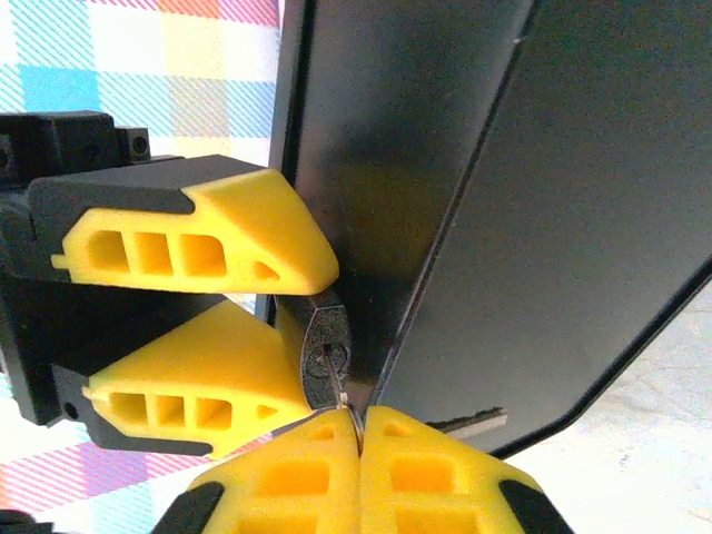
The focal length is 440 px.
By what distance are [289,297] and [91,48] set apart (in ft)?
2.146

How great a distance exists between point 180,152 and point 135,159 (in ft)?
1.802

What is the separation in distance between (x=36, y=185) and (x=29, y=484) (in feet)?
2.326

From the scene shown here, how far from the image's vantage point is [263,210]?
0.361 feet

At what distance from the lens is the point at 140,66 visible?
619 millimetres

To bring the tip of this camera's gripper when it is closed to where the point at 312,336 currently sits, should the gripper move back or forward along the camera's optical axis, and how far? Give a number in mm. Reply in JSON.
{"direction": "forward", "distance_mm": 18}

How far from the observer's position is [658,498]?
0.224 meters

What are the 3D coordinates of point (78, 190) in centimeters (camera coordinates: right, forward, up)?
(-6.5, 10.3, 1.8)

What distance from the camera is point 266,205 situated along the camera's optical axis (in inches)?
4.41

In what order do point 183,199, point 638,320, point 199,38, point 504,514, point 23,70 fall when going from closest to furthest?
point 504,514 → point 183,199 → point 638,320 → point 23,70 → point 199,38

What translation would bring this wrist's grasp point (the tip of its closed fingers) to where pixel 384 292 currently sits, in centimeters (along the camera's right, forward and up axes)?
(0.7, 1.7, 2.9)

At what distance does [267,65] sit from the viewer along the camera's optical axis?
27.50 inches

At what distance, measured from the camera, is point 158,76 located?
24.83 inches

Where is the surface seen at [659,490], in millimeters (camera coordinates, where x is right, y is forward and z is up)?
(158, 223, -114)

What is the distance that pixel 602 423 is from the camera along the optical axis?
24.7 centimetres

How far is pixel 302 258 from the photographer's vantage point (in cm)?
10.9

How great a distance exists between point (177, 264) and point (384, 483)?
7.3 cm

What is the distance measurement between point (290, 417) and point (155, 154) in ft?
2.030

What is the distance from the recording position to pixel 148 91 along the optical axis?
62.7 centimetres

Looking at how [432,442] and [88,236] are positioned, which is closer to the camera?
[432,442]

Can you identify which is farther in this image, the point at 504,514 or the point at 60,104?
the point at 60,104

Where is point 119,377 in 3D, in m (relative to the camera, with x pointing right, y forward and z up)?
(-0.065, 0.122, -0.031)

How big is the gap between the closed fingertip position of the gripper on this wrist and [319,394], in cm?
2.6

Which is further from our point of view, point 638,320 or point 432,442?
point 638,320

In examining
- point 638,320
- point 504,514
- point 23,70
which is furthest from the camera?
point 23,70

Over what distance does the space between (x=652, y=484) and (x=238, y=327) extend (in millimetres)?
229

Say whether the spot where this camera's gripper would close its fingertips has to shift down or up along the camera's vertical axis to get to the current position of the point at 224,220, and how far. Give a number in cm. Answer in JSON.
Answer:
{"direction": "up", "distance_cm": 4.6}
